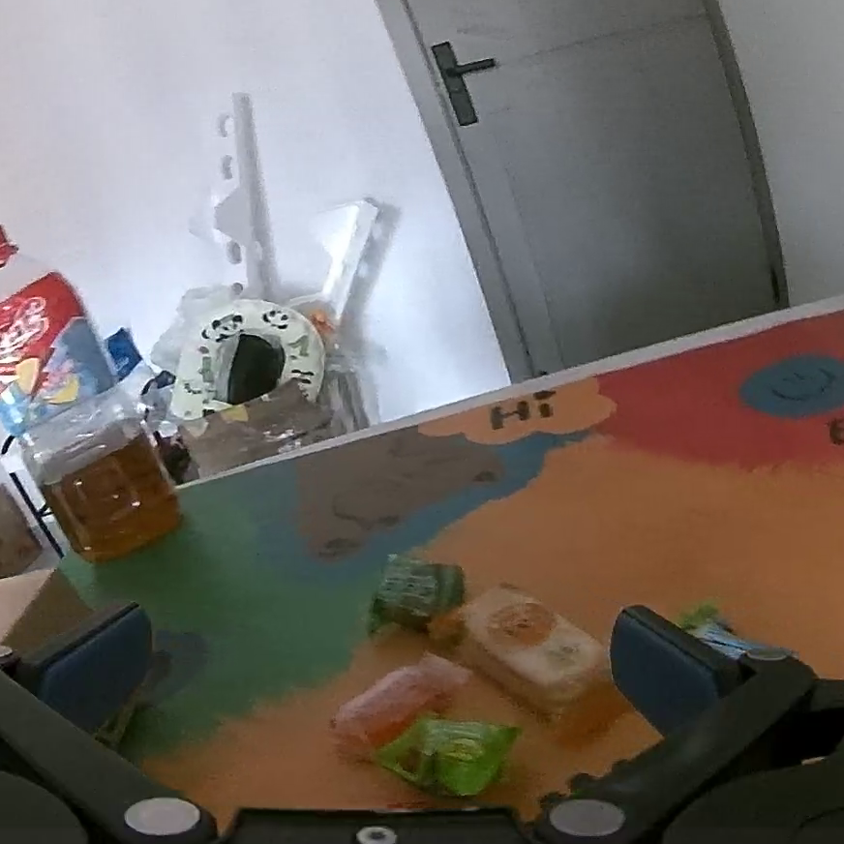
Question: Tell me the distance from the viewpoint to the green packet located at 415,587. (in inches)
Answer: The scene depth at the green packet located at 415,587 is 14.3 inches.

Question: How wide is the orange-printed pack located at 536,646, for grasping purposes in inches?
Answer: Measured across, the orange-printed pack located at 536,646 comes to 1.7 inches.

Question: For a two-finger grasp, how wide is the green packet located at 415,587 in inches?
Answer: The true width of the green packet located at 415,587 is 1.8 inches.

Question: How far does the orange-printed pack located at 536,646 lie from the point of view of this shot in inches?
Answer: Seen from the camera, the orange-printed pack located at 536,646 lies at a depth of 11.9 inches.

